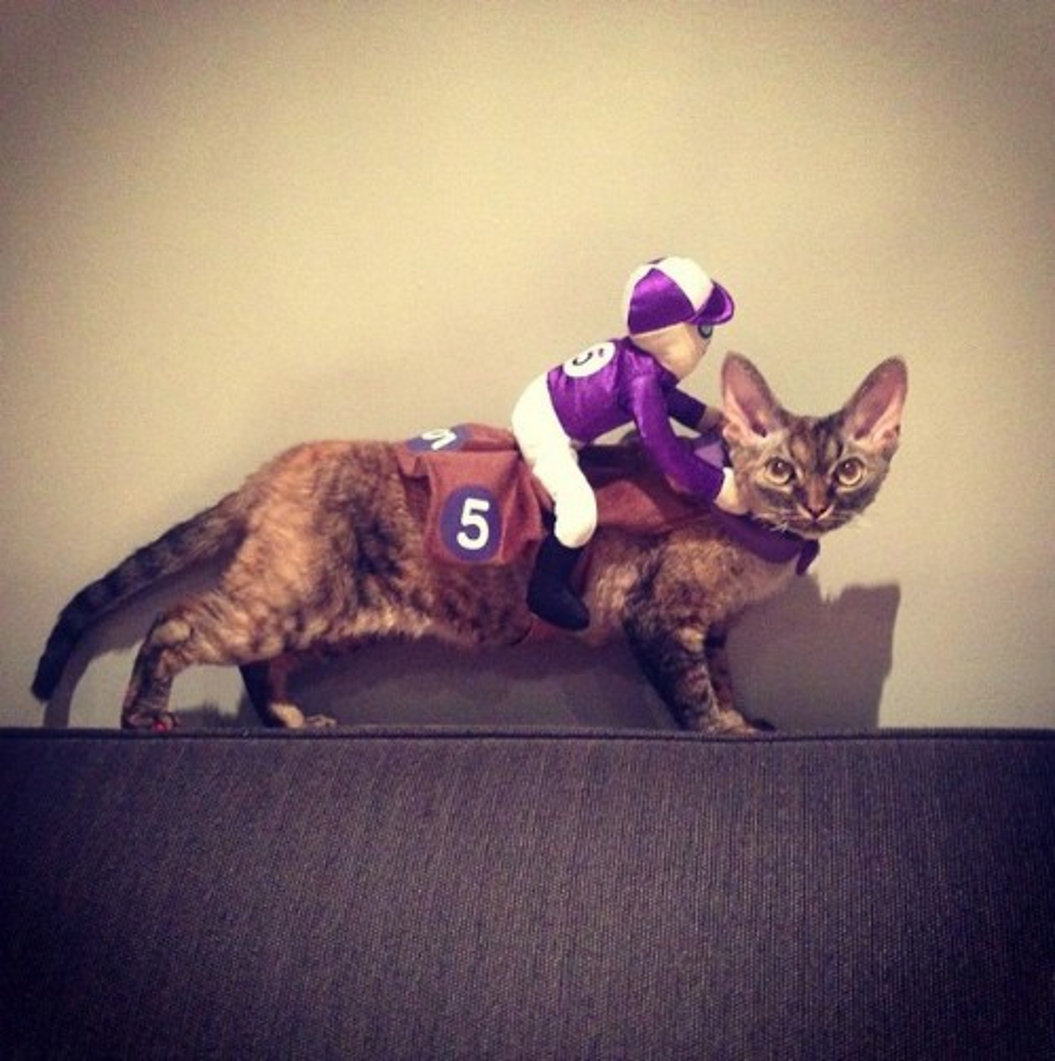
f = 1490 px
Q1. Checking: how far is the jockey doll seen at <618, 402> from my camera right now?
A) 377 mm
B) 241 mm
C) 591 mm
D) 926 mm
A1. D

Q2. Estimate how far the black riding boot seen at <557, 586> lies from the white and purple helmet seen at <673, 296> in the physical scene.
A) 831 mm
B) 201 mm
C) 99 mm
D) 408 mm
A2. B

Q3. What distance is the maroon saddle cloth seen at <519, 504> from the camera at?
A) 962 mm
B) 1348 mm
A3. A

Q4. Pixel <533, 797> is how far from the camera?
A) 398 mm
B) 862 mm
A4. B

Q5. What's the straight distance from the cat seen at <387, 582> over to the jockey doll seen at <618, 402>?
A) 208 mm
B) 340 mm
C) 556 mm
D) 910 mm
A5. A

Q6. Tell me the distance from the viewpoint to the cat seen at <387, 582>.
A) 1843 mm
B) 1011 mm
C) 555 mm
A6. B

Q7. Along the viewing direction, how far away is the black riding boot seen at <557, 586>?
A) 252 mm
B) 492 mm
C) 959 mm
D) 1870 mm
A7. C

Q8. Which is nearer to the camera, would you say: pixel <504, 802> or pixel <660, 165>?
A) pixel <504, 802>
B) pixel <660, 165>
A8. A

